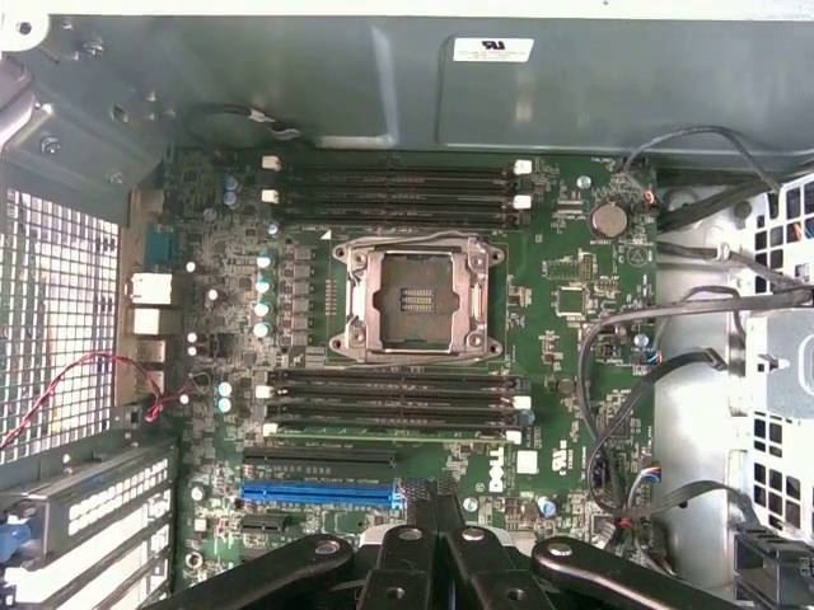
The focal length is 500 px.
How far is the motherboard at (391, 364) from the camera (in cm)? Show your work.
True size ≈ 24.9 cm
Edges: (161, 369), (577, 360)
Apparent size = sqrt((577 - 161)^2 + (369 - 360)^2) = 416 px
Depth = focal length * true size / apparent size = 500 * 24.9 / 416 = 29.9 cm
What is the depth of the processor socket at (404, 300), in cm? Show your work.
True size ≈ 8.5 cm
Edges: (346, 300), (487, 300)
Apparent size = 487 - 346 = 141 px
Depth = focal length * true size / apparent size = 500 * 8.5 / 141 = 30.1 cm
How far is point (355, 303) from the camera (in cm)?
30.3
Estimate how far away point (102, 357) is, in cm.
26.5
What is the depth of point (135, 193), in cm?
28.7
